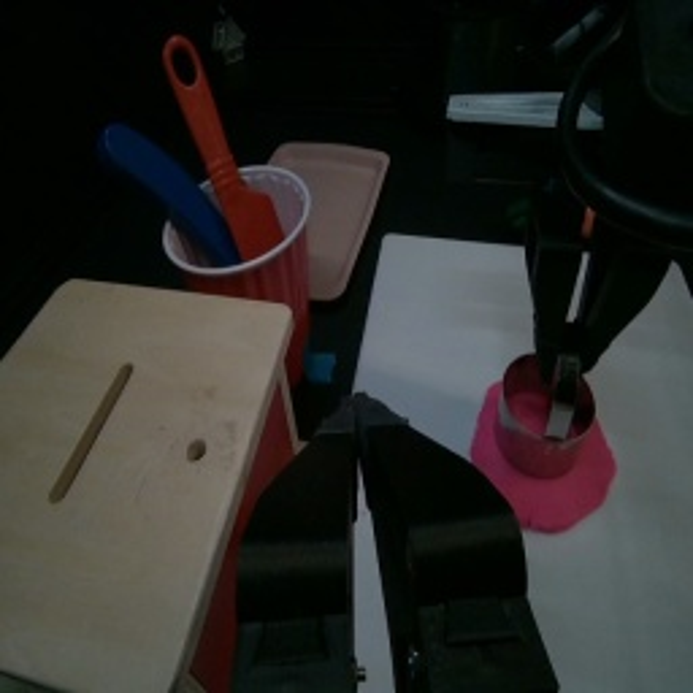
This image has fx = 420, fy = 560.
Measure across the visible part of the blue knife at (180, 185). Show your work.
Physical size ≈ 2.6 cm
Edges: (163, 203), (190, 176)
Size in the image = √((190 - 163)² + (203 - 176)²) = 38 px
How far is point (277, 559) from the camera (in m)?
0.071
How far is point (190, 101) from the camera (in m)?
0.273
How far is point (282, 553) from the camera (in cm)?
7.2
